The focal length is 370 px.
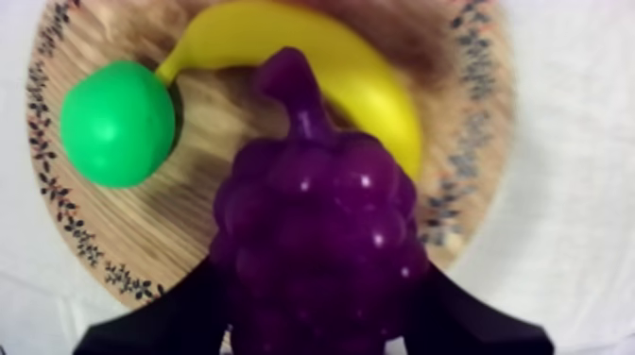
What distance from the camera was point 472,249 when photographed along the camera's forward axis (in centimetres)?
20.5

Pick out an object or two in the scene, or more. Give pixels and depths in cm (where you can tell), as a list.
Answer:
- banana (311, 47)
- pear (119, 123): 14.5 cm
- grapes (317, 189)

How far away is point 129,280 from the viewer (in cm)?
21.1

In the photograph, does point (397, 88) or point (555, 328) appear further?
point (555, 328)

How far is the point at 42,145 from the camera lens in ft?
0.639

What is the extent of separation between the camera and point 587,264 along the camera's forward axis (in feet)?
0.677

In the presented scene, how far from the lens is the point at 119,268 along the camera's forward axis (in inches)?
8.28

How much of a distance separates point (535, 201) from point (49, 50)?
0.326m

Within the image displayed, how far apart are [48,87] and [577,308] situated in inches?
15.87

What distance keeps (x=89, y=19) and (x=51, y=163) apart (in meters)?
0.099

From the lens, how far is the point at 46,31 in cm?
17.7

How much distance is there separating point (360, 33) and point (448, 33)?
0.149 feet

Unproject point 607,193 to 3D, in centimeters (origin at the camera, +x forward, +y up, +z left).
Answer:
(19.5, -1.0, -18.8)

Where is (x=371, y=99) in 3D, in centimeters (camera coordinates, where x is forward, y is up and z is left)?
(15.5, 3.4, -1.9)

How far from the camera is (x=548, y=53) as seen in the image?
178 mm

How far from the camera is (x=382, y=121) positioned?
0.158 metres

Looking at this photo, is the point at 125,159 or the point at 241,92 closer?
the point at 125,159

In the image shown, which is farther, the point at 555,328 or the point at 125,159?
the point at 555,328
